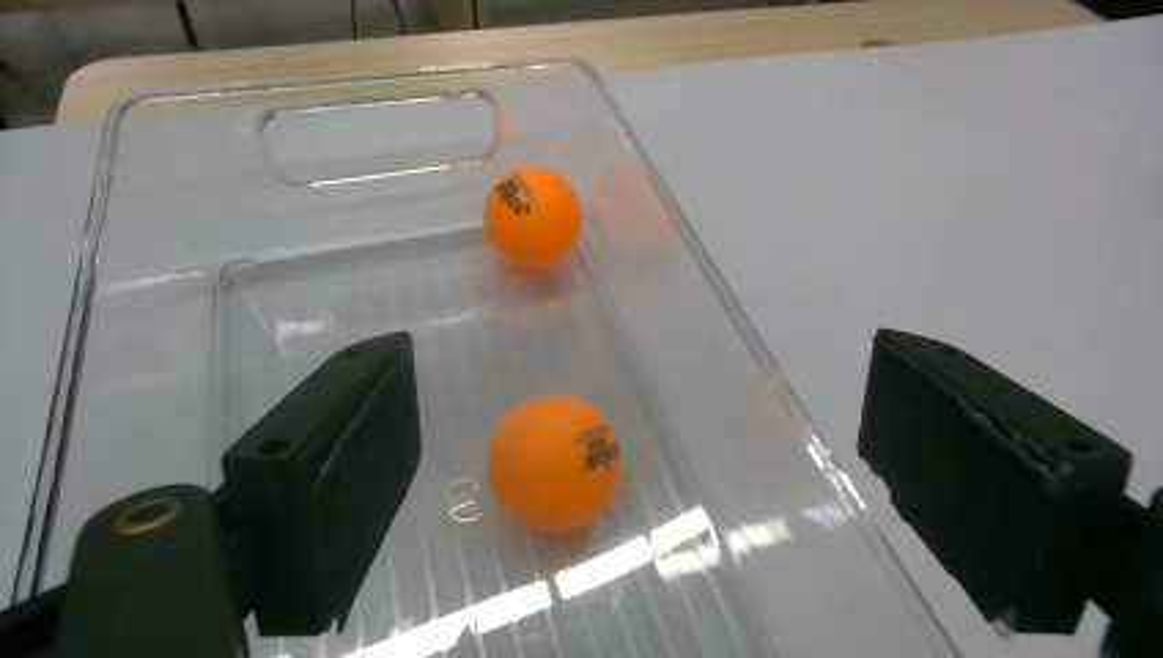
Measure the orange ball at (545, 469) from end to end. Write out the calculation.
Actual span ≈ 3.9 cm
Edges: (506, 509), (601, 414)
Span in the image = √((601 - 506)² + (509 - 414)²) = 134 px
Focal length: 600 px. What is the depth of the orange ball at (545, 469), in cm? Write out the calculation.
Depth = focal length × actual span / span in the image = 600 × 3.9 / 134 = 17.5 cm
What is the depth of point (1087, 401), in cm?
24.8
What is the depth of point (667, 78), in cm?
36.1
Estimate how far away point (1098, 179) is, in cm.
34.5
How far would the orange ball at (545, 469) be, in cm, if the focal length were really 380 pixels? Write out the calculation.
Depth = focal length × actual span / span in the image = 380 × 3.9 / 134 = 11.1 cm
